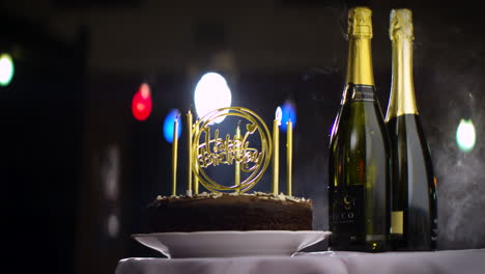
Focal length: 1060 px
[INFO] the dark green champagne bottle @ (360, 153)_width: 8 cm
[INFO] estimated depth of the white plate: 124 cm
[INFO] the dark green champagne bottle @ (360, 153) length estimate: 34 cm
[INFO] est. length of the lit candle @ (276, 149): 12 cm
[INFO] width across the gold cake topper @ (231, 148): 12 cm
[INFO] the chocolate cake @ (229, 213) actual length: 20 cm
